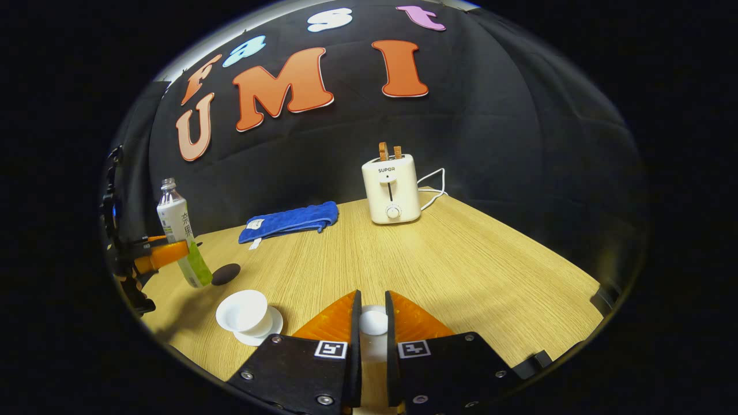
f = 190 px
Question: The folded blue cloth at (288, 221) and the white toaster at (392, 189): which is further from the camera?
1: the folded blue cloth 2: the white toaster
Answer: 1

Question: Estimate the depth separation of the dark round coaster at (226, 273) relative to the wooden table at (460, 259).
1: 0.6 inches 2: 1.2 inches 3: 2.7 inches 4: 5.8 inches
Answer: 3

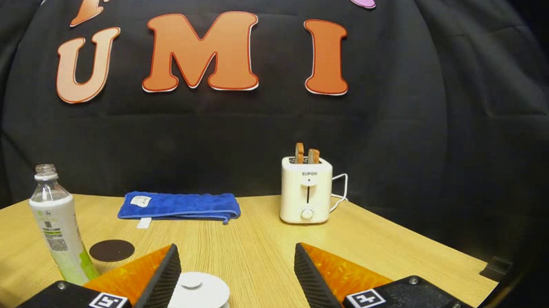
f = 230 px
Question: Estimate the depth separation of point (132, 172) relative to point (205, 240).
1: 8.0 inches 2: 4.4 inches
Answer: 1

